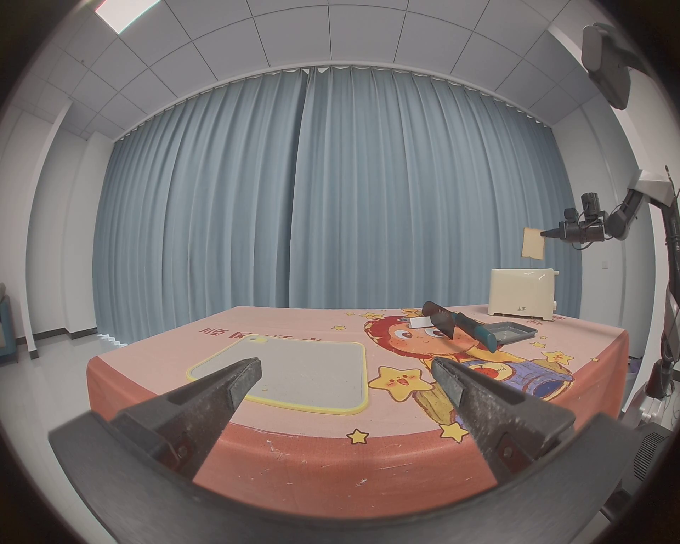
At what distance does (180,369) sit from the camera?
20.3 centimetres

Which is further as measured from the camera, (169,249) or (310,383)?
(169,249)

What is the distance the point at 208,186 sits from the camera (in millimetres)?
1218

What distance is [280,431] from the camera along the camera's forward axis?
13.4 cm

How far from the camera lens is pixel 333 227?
1214mm

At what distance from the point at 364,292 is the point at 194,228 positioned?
1406 millimetres

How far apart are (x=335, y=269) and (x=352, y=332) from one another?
798 millimetres

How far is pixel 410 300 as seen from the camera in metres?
1.19

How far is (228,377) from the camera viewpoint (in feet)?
0.23

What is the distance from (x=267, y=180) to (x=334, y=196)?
498mm

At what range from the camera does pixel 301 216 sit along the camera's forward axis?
118.8 centimetres

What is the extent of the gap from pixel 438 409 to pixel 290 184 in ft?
4.49

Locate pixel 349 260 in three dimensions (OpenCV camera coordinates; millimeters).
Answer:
(60, -73, 1203)

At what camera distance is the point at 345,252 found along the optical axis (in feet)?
3.96

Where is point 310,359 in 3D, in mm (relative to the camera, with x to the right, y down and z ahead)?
(-49, 147, 289)

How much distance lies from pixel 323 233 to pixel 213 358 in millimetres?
1016

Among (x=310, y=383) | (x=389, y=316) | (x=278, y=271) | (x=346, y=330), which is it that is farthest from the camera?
(x=278, y=271)

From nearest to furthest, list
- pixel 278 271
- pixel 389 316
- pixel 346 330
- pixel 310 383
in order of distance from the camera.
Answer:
pixel 310 383 < pixel 346 330 < pixel 389 316 < pixel 278 271

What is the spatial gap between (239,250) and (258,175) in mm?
561

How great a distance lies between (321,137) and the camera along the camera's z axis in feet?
3.95

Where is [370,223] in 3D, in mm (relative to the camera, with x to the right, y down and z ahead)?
(202, -322, 1200)

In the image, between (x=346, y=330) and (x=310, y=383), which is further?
(x=346, y=330)

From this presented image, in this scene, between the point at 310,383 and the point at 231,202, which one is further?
the point at 231,202
